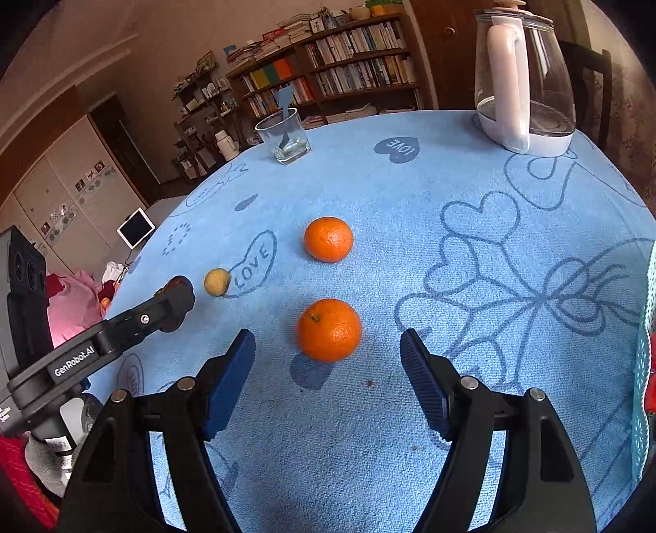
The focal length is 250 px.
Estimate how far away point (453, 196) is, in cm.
20.3
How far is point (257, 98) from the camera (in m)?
1.890
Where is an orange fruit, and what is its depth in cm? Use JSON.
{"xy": [329, 330], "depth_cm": 13.8}
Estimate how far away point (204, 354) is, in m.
0.191
